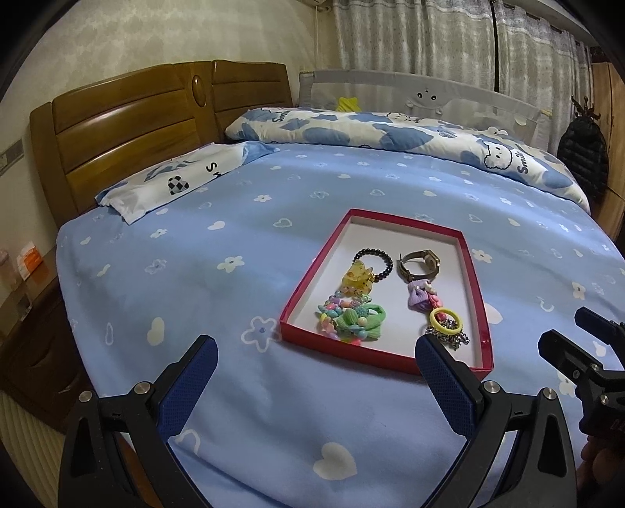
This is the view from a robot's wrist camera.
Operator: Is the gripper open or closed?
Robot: The gripper is open.
Operator: When you look at this photo, can you tell me which of the two, the point at column 338, row 67 or the point at column 227, row 344, is positioned farther away from the camera that took it?
Robot: the point at column 338, row 67
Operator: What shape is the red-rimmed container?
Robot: Rectangular
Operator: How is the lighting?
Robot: Bright and fairly even
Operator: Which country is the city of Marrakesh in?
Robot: Morocco
